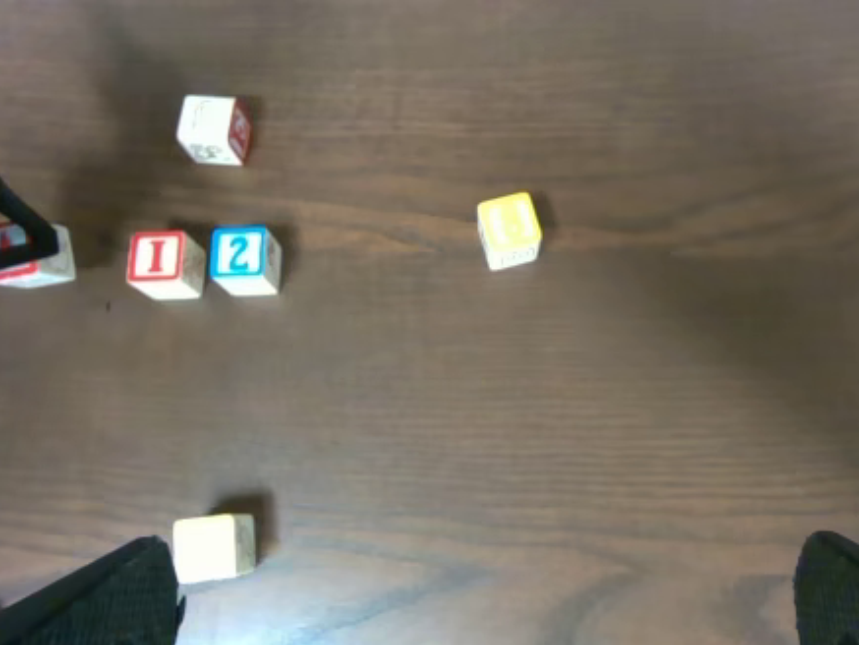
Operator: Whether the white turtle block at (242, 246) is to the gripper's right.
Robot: No.
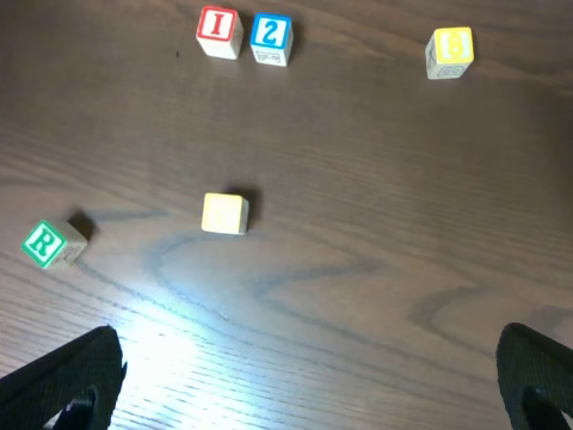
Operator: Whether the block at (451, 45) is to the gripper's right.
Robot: Yes.
